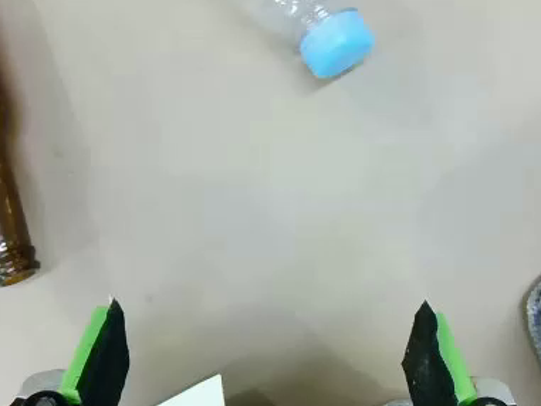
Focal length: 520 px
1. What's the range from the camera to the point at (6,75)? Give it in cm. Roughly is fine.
26 centimetres
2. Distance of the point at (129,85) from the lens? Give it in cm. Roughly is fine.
25 centimetres
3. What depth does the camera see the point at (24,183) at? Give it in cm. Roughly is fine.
26 centimetres
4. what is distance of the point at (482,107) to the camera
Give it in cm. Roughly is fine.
24 centimetres
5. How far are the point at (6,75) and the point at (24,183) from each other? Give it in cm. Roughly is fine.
7 centimetres
